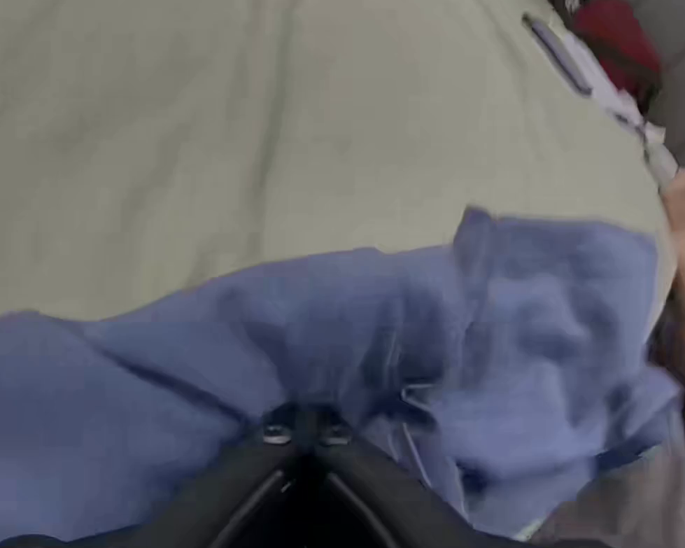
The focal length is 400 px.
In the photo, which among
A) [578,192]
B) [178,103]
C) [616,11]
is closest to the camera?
[178,103]

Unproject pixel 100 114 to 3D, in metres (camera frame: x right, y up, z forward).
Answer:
(-0.092, 0.060, 0.124)

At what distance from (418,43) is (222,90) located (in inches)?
7.48

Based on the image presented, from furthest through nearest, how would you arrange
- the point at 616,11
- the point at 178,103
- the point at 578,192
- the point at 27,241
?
the point at 616,11, the point at 578,192, the point at 178,103, the point at 27,241

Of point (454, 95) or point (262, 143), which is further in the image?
point (454, 95)

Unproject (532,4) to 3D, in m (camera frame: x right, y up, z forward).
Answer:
(0.398, 0.525, 0.618)

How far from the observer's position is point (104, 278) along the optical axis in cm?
10.9

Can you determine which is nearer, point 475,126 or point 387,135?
point 387,135

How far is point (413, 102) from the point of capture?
231 millimetres

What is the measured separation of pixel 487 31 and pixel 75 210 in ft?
1.476

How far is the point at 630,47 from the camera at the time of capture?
60.5 cm

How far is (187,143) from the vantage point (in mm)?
140

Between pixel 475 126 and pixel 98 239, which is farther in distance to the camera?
pixel 475 126

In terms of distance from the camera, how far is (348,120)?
0.193m

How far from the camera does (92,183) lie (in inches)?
4.54

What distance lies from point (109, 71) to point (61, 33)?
0.035m

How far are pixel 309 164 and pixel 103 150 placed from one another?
8.6cm

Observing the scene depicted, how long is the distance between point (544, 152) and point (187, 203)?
31.2 cm

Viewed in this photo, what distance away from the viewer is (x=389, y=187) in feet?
0.621

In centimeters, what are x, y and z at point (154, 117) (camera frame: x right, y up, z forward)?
(-7.4, 6.1, 13.6)

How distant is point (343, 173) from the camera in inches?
6.99

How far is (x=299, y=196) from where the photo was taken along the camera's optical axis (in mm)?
160

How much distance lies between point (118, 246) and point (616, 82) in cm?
93.1
